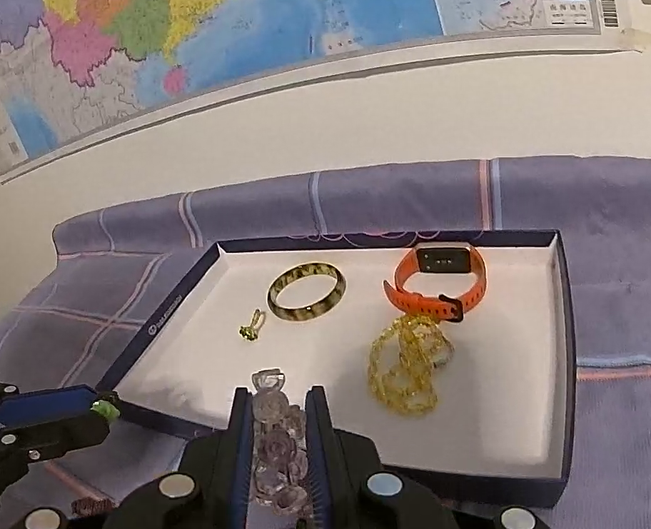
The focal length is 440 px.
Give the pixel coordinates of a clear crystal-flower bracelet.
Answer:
(275, 445)

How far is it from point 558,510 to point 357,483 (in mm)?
151

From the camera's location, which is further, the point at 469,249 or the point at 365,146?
the point at 365,146

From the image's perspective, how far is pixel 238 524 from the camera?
6.8 centimetres

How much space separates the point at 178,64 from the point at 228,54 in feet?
0.209

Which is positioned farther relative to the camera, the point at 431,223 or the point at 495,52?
the point at 431,223

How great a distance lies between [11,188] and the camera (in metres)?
0.661

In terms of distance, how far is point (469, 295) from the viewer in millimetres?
276

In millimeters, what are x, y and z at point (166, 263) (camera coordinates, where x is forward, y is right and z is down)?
(455, -172, -3)

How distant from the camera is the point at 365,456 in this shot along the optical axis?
90 millimetres

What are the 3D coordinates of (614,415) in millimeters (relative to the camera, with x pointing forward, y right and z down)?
(190, 160, 77)

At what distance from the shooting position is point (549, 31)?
0.284 metres

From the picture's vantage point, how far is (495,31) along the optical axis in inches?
11.94

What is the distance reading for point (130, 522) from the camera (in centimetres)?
6.0

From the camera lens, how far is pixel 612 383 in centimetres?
20.6

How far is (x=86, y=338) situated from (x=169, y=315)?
0.389 ft

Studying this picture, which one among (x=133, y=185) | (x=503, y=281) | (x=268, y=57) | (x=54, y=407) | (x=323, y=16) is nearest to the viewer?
(x=54, y=407)

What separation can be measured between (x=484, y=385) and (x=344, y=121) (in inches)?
10.78
